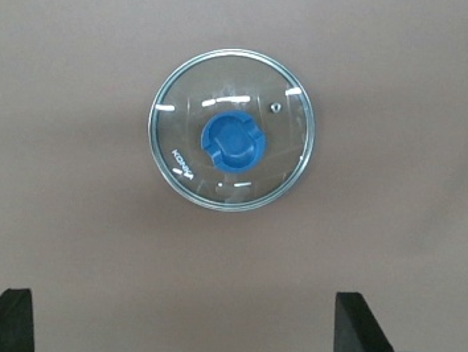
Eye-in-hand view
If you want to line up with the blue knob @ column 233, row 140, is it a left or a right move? Right
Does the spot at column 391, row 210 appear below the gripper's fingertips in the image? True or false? False
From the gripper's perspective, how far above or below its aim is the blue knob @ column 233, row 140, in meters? 0.002 meters up
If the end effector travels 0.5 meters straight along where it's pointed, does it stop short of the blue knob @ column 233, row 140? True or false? False
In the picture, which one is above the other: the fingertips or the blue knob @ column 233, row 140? The blue knob @ column 233, row 140
